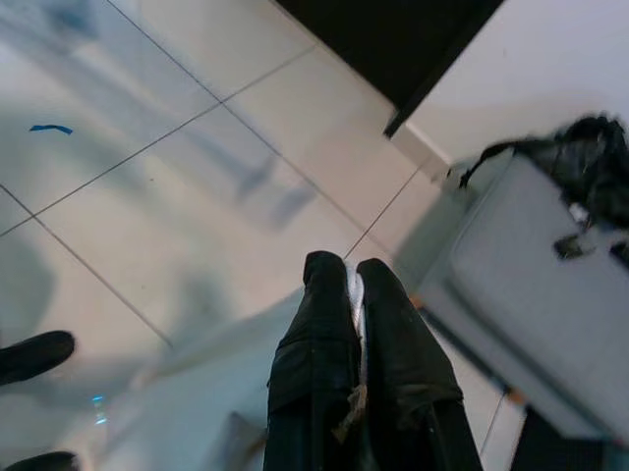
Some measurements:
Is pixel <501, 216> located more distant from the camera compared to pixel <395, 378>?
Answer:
Yes.
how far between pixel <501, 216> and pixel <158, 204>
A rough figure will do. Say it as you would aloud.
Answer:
Seventy-seven centimetres.
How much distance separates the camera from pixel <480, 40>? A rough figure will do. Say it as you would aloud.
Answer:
Ninety-four centimetres.
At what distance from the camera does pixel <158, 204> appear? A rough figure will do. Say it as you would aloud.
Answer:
Ninety-five centimetres.
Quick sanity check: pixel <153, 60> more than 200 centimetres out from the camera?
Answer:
No.
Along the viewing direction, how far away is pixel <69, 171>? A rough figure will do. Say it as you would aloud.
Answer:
Ninety-one centimetres.
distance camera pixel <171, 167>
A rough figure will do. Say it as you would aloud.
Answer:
Ninety-nine centimetres.
